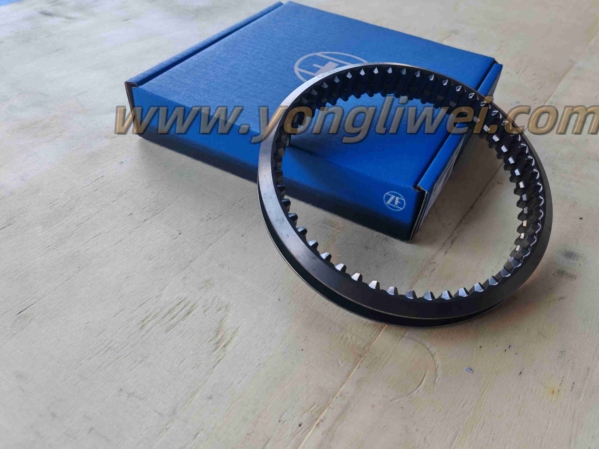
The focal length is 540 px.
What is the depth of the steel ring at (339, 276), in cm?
31.0
